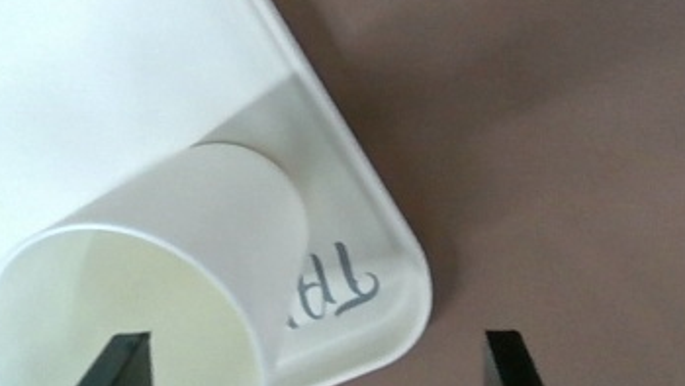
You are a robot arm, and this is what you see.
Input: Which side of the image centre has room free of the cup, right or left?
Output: right
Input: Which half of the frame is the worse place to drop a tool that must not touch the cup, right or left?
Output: left
